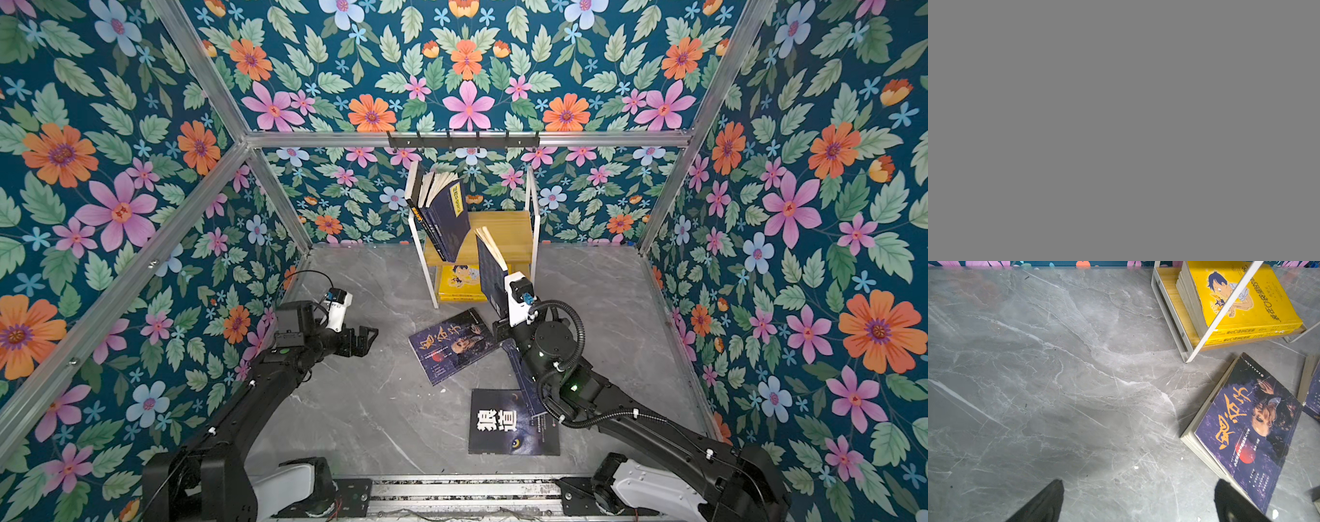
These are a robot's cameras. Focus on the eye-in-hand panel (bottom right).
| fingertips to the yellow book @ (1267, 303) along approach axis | 27.5 centimeters. |
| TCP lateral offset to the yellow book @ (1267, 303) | Right: 24.8 centimeters. |
